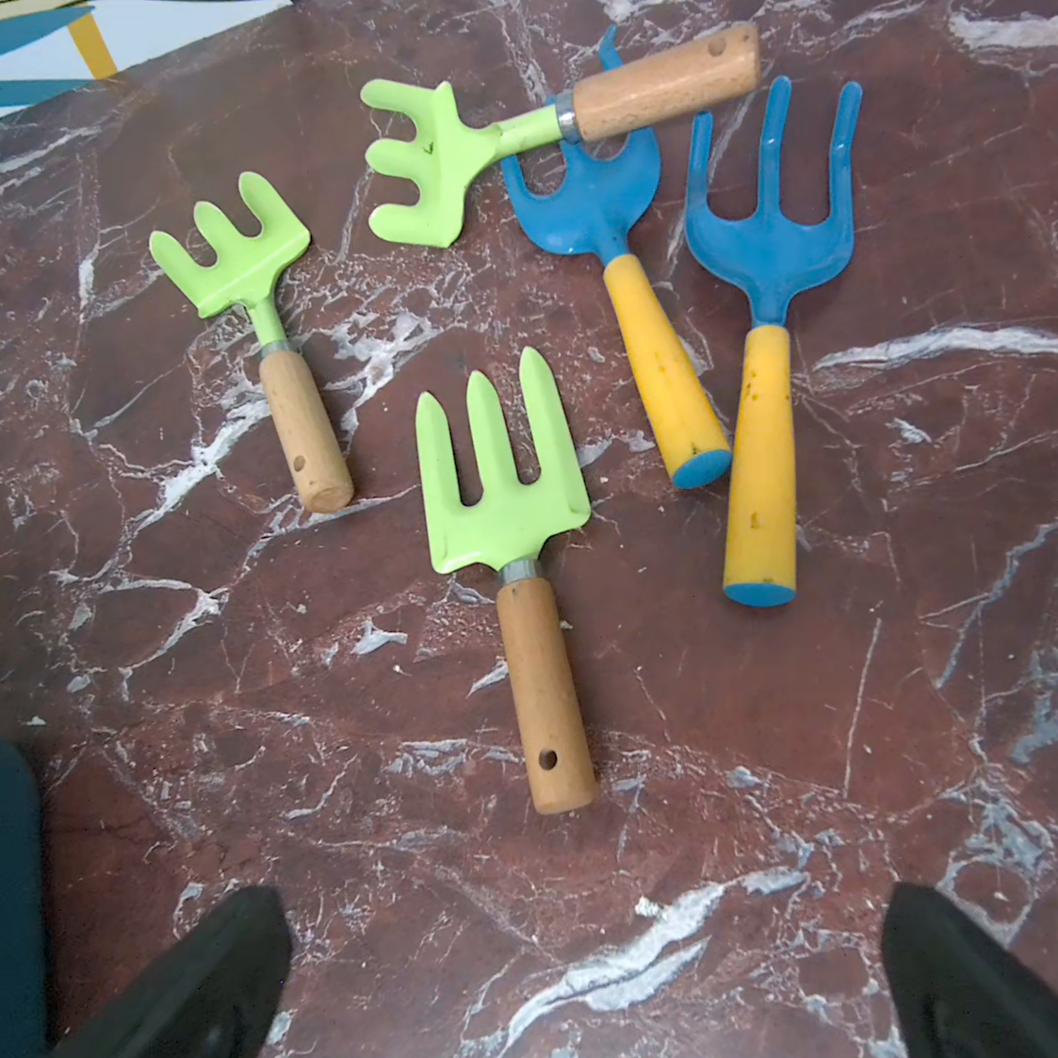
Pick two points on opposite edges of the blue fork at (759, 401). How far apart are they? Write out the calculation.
True size ≈ 21.3 cm
Endpoints: (748, 604), (777, 78)
Apparent size = sqrt((777 - 748)^2 + (604 - 78)^2) = 527 px
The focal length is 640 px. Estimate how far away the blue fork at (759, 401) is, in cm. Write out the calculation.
Distance from the camera = focal length * true size / apparent size = 640 * 21.3 / 527 = 25.9 cm
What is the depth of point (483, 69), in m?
0.36
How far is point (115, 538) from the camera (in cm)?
32.6
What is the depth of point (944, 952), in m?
0.08
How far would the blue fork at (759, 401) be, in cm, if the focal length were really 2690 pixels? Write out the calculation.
Distance from the camera = focal length * true size / apparent size = 2690 * 21.3 / 527 = 108.7 cm
